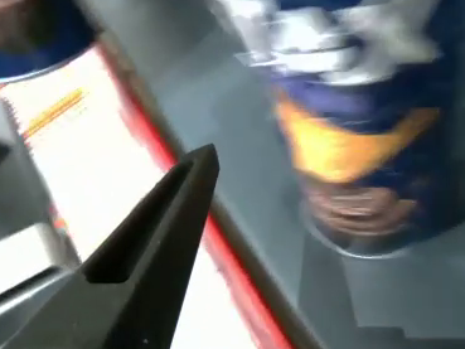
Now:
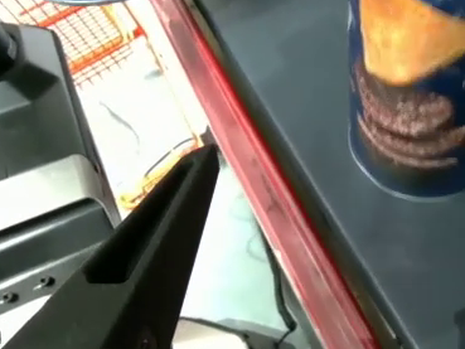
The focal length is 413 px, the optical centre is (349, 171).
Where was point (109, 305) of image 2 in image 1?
on the gripper
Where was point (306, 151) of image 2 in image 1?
[249, 214]
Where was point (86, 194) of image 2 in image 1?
[51, 263]
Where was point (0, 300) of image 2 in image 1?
out of view
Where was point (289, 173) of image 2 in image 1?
[234, 237]
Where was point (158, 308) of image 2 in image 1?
on the gripper
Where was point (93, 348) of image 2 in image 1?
on the gripper
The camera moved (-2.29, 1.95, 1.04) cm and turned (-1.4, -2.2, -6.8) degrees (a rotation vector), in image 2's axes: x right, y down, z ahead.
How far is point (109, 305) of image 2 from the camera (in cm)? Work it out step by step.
Match in image 1: it moves with the camera, so can't triangulate
Depth ≈ 7.0 cm
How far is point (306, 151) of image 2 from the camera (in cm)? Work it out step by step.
Match in image 1: (249, 214)
Lens distortion: small
Without the rotation = (249, 214) rotated by (1.4, 2.2, 6.8) degrees = (262, 192)
Parallax in x = 262 - 306 = -44 px
Pixels from centre = 262 - 349 = -87 px
Depth = (focal length · move right - pixels from centre · move ahead) / parallax = (413 · (-2.29) - (-87) · 1.04) / (-44) = (-945.77 - (-90.48)) / (-44) = -855.29 / (-44) = 19.4 cm
